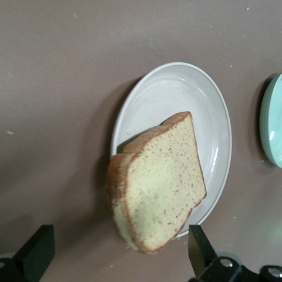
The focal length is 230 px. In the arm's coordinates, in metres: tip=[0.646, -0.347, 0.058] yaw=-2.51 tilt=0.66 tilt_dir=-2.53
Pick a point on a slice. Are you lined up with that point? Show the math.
Slice: at (159, 182)
Where the gripper would land if lowered vertically: (82, 203)
Error right in the picture ~ 0.065 m
Error up in the picture ~ 0.017 m
Picture right, in the arm's axes = (cos(yaw), sin(yaw)) = (cos(-2.51), sin(-2.51)) = (-0.807, -0.590)
Picture up, in the arm's axes = (-sin(yaw), cos(yaw)) = (0.590, -0.807)
Move = error right * picture right + error up * picture up = 0.065 * (-0.807, -0.590) + 0.017 * (0.590, -0.807) = (-0.042, -0.052) m
Goal = tip + move = (0.646, -0.347) + (-0.042, -0.052) = (0.604, -0.399) m
Length of the move = sqrt((-0.042)**2 + (-0.052)**2) = 0.067 m
Lined up (within 0.02 m)? 0.067 >= 0.02, so no
